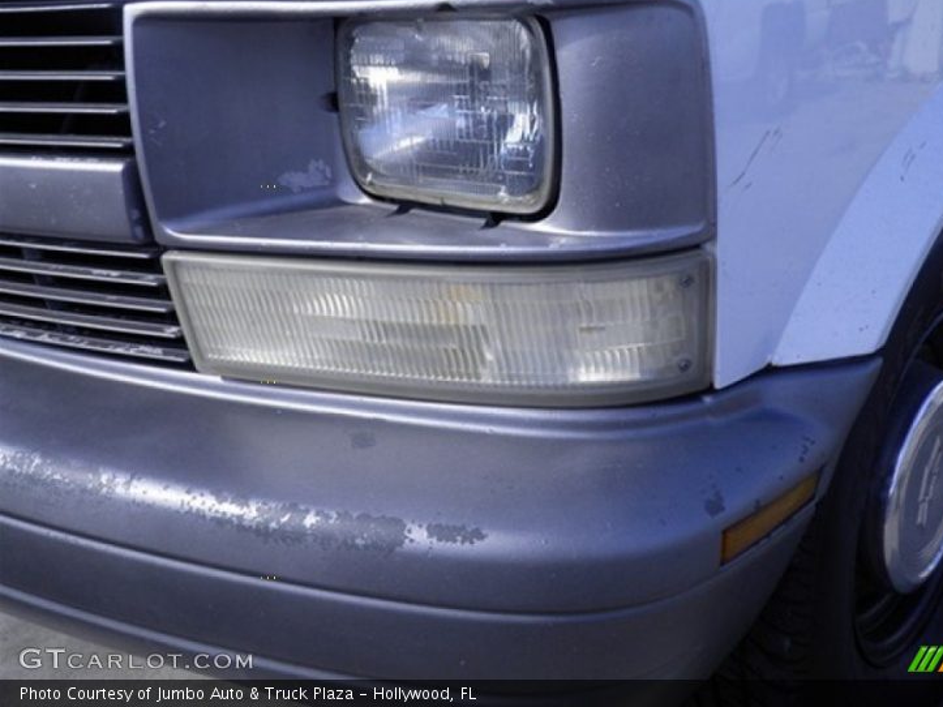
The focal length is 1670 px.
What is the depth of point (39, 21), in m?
1.25
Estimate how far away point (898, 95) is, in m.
1.22
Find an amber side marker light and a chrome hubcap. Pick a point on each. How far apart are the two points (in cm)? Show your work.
Amber side marker light: pixel (767, 518), depth ≈ 116.1 cm
Chrome hubcap: pixel (929, 485), depth ≈ 143.7 cm
Offset in the image plane ≈ 18.0 cm
Depth offset = 143.7 − 116.1 = 27.6 cm
Straight-line distance = √(offset in the image plane² + depth offset²) = √(18.0² + 27.6²) = 33.0 cm
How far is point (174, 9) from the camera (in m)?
1.16
